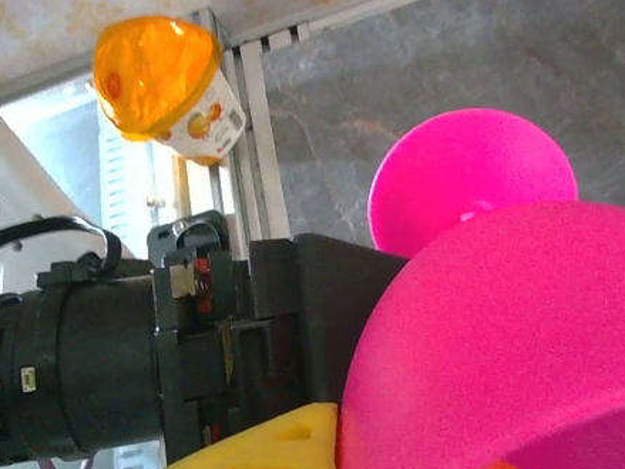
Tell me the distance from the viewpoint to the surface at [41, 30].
~53.5 cm
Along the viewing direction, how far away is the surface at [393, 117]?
~44.5 cm
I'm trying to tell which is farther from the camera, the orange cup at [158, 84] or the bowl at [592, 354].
The orange cup
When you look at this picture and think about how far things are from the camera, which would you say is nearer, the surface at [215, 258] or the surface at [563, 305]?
The surface at [563, 305]
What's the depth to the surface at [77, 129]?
~54.7 cm
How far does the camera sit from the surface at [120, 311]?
~17.1 cm
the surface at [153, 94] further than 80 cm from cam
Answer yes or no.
No
